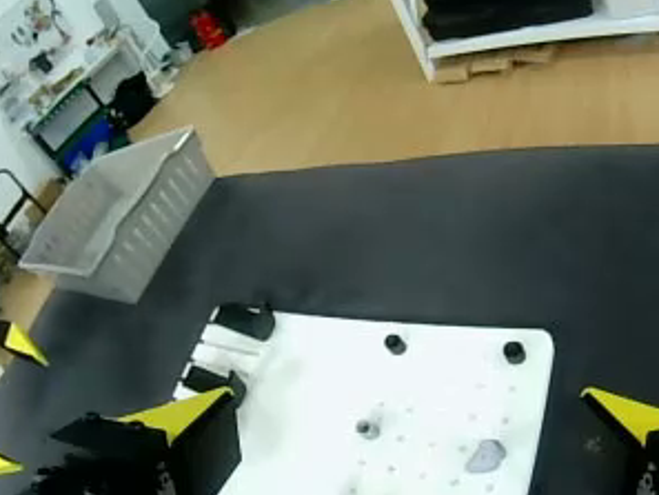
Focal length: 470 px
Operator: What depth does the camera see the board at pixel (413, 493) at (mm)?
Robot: 237 millimetres
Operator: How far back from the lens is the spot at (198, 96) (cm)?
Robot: 351.0 centimetres
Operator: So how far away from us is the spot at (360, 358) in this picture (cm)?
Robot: 31.8 centimetres
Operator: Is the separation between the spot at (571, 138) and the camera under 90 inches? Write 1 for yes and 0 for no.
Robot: 1
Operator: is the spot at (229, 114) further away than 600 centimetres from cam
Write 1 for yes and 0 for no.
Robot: 0
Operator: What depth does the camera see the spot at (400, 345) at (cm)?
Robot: 29.7 centimetres
